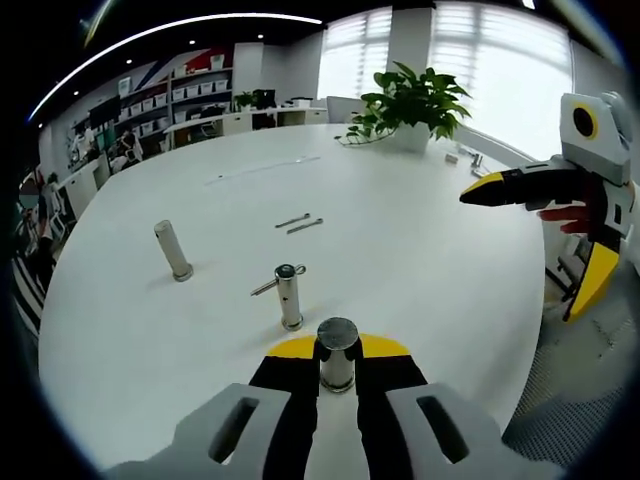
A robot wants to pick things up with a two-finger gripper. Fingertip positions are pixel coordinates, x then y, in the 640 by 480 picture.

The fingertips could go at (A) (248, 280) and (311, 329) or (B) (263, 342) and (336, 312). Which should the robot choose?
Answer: A

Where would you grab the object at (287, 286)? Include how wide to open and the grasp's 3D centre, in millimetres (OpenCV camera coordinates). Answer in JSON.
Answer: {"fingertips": [[252, 310], [320, 287]], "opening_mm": 53, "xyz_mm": [-33, 39, 145]}

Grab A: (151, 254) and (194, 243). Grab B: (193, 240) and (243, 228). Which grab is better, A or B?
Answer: A

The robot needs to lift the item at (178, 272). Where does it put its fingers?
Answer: [[156, 259], [188, 240]]

